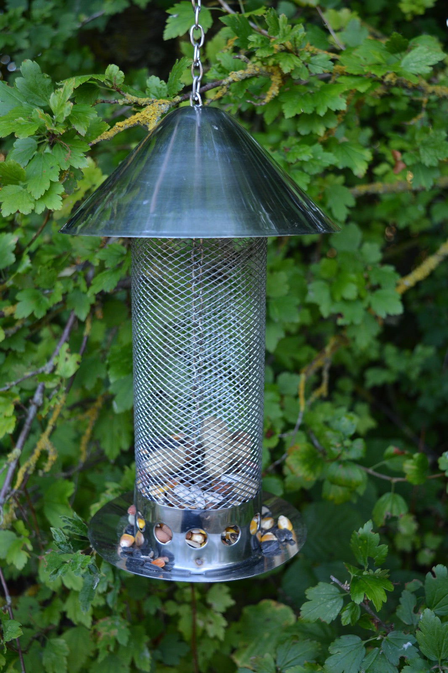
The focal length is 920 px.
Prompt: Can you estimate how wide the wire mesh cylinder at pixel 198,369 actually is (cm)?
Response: 8.7 cm.

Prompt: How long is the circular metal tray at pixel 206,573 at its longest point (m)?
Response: 0.138 m.

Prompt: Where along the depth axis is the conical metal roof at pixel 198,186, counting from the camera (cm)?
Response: 51.6 cm.

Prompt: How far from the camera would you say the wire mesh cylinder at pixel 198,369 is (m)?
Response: 0.617 m.

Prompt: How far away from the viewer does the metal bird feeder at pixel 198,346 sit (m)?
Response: 0.615 m.

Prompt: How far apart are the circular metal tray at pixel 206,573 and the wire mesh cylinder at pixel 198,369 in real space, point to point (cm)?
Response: 13.2 cm.

